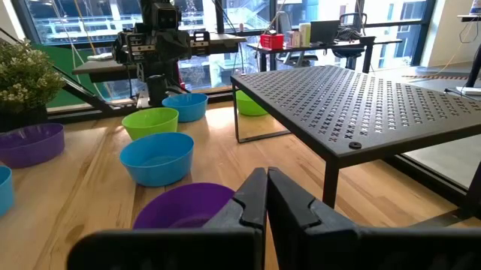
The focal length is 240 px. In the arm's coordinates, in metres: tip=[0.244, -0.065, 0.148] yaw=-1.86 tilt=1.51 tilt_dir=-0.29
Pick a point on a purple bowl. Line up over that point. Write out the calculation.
Purple bowl: pixel (186, 208)
Where the gripper would land: below the image
Error right in the image ~ -0.094 m
Error up in the image ~ 0.152 m
Image right, in the arm's axes = (cos(yaw), sin(yaw)) = (cos(-1.86), sin(-1.86)) = (-0.285, -0.958)
Image up, in the arm's axes = (-sin(yaw), cos(yaw)) = (0.958, -0.285)
Move = error right * image right + error up * image up = -0.094 * (-0.285, -0.958) + 0.152 * (0.958, -0.285) = (0.172, 0.047) m
Goal = tip + move = (0.244, -0.065) + (0.172, 0.047) = (0.416, -0.018) m
Distance to move = sqrt(0.172**2 + 0.047**2) = 0.178 m
Lined up before the move (within 0.02 m)? 0.178 >= 0.02, so no
